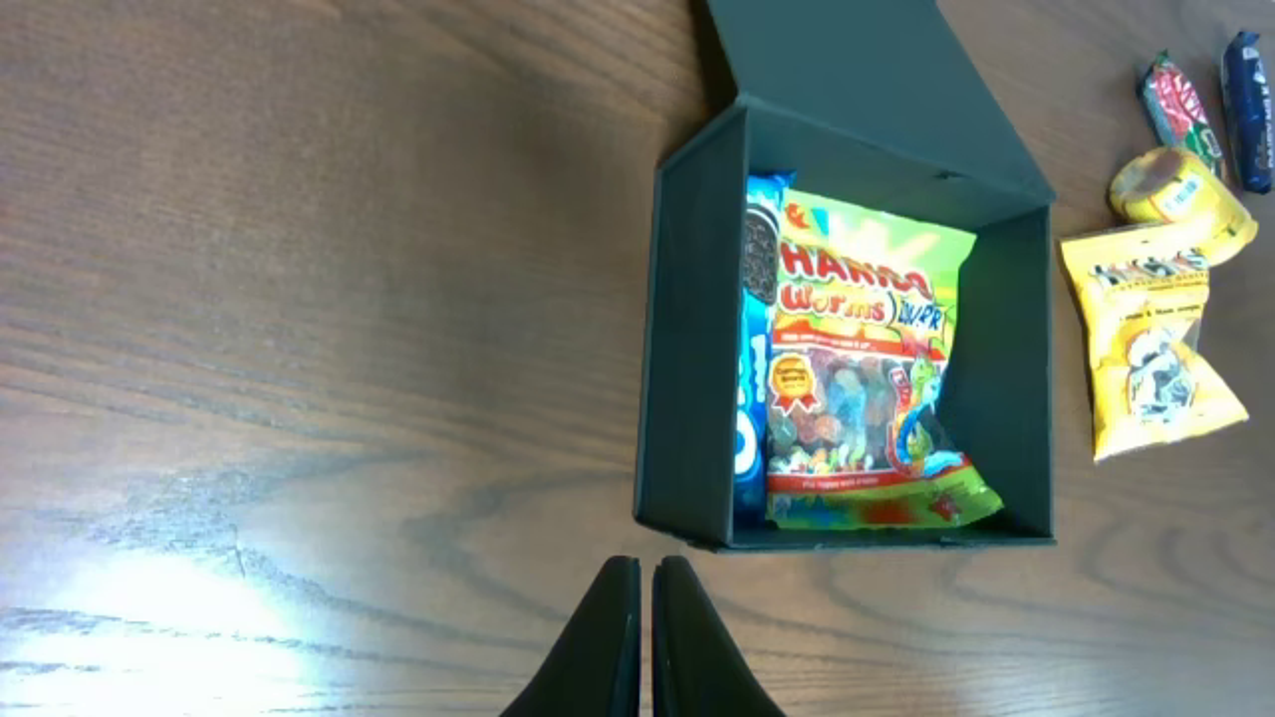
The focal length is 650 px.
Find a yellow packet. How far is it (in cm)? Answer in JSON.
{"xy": [1166, 401], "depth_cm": 45.4}
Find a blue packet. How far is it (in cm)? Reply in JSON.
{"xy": [1246, 92], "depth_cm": 57.2}
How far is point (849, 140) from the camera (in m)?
0.294
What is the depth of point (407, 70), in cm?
28.9
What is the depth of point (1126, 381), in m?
0.459
